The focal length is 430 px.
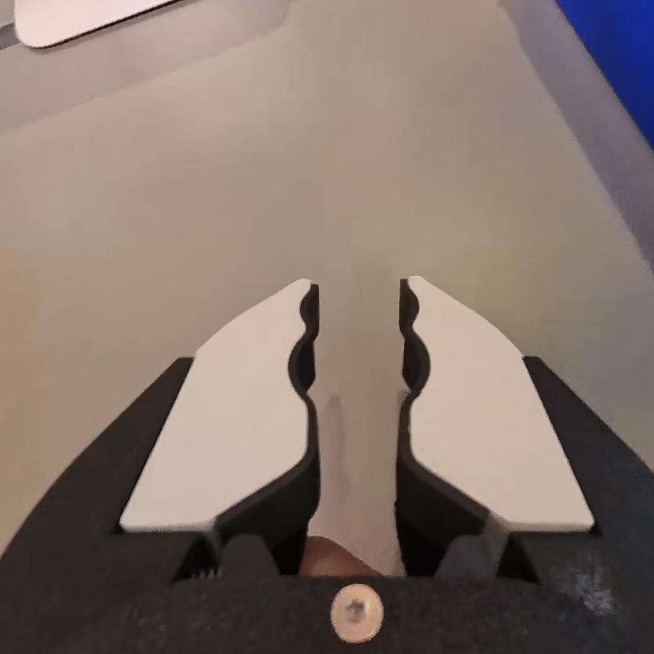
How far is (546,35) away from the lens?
0.233 metres

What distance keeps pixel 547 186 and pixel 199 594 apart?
22.9 centimetres

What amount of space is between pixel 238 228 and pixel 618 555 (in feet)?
0.753

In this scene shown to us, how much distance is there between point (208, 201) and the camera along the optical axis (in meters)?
0.258

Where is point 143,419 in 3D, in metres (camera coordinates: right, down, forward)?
(-0.033, 0.016, 0.083)

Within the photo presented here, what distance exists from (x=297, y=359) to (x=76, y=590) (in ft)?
0.172

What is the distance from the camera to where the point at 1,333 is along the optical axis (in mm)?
266

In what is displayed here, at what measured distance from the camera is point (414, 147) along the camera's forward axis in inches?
9.26

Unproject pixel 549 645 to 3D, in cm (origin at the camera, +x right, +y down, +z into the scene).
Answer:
(2.4, 3.4, 4.6)

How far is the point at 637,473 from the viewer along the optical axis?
6.6 cm

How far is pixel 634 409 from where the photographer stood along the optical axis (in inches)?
6.92

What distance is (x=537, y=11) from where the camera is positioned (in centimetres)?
23.9

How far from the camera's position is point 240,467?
0.072m

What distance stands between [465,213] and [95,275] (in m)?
0.213

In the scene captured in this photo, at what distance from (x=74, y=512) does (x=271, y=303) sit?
62 mm

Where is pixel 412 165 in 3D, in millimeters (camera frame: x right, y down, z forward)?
(48, -91, 232)

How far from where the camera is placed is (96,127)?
11.60 inches
